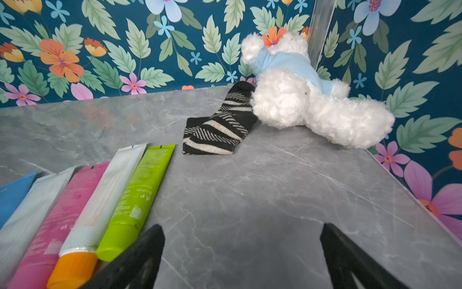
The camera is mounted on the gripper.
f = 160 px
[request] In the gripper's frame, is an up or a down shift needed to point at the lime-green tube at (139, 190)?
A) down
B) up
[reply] A
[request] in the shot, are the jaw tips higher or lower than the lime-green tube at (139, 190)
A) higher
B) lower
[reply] B
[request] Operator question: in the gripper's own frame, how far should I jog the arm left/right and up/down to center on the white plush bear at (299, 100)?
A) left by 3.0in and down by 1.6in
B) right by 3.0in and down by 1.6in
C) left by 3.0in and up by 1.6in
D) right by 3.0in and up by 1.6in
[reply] D
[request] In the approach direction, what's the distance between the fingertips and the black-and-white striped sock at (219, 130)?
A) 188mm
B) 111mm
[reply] A
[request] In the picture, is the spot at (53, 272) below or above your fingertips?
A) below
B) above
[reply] A
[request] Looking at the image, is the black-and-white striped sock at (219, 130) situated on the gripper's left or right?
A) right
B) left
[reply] B
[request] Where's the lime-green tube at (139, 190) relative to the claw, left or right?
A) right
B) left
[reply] B
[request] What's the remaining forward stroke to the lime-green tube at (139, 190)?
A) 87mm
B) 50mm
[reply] A
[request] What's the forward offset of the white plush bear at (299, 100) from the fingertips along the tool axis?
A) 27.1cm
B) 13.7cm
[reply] B
